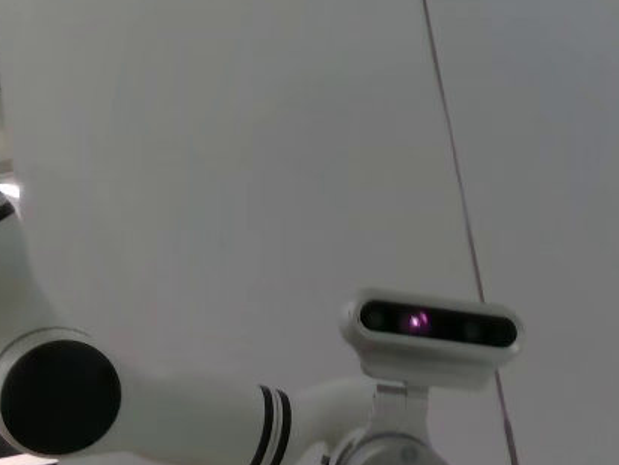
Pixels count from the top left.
- Which is at less depth: the point at column 82, row 319 or the point at column 181, row 422?
= point at column 181, row 422
- Report the depth value at the point at column 574, row 51. Report lengths in cm. Roughly is fine. Number only.
= 82
- How far is the point at column 434, row 26 from where the picture was taken in cm? Roughly is fine. Number only.
= 83
- How far away does the point at column 286, row 165 sit from the point where this was shot in cm? Roughly is fine. Number only.
= 84
- The point at column 352, row 145 is how far from the camera in cm? Roughly is fine. Number only.
= 83
- What depth does the camera see the point at column 413, row 35 at in cm? Roughly is fine. Number only.
= 83
